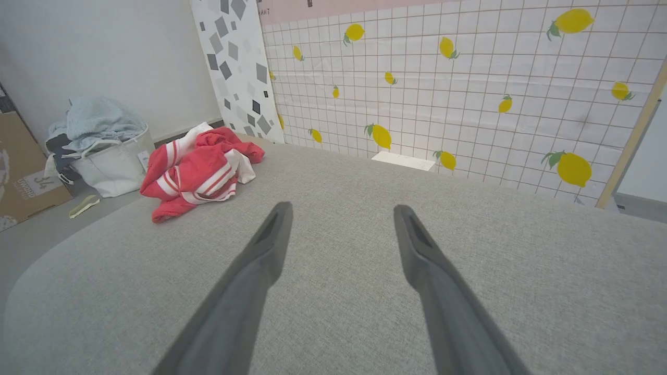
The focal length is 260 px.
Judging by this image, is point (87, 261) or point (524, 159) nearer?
point (87, 261)

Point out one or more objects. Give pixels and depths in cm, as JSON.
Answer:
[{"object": "garment", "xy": [200, 169], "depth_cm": 35.3}]

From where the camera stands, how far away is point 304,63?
1057mm

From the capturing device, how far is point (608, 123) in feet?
1.963

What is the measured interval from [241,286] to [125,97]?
2.030 metres

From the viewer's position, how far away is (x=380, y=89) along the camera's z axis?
0.913 metres

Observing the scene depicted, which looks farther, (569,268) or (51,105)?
(51,105)

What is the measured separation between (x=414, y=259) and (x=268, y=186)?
34.7 centimetres

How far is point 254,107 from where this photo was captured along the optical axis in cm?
138.8

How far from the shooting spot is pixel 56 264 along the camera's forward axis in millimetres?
318

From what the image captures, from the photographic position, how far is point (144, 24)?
1491mm

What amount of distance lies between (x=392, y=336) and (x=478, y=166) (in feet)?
2.599

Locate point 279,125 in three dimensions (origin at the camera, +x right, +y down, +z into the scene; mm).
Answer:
(-284, -314, 1336)

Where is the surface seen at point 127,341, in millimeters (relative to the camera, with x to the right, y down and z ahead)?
(-181, 136, 216)

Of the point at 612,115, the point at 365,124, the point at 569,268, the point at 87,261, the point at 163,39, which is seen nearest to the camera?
the point at 569,268

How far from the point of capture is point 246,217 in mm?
340

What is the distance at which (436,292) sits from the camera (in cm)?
7.2

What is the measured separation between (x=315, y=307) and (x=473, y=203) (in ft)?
0.768
